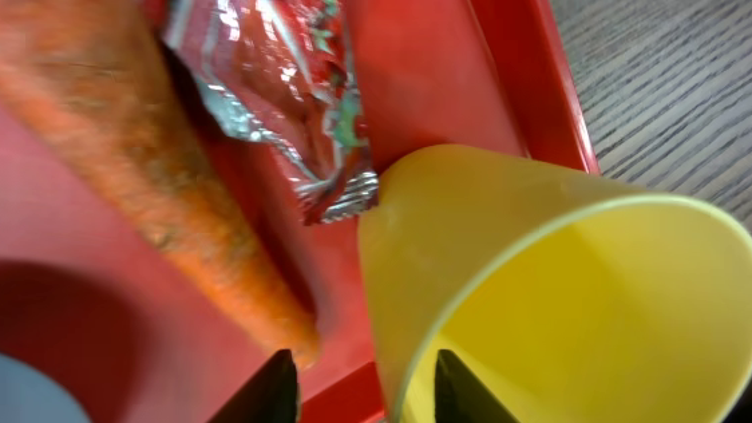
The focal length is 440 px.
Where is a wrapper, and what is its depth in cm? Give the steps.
Pixel: (256, 31)
Endpoints: (208, 110), (354, 82)
Size in pixels = sqrt((354 - 208)^2 + (110 - 82)^2) = 149 px
Physical size ≈ 4.0 cm
Depth = focal length * physical size / size in pixels = 440 * 4.0 / 149 = 11.8 cm
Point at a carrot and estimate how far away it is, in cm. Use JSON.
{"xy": [51, 36], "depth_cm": 8.2}
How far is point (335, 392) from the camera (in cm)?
17.4
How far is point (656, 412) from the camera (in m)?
0.10
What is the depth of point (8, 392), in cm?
12.5
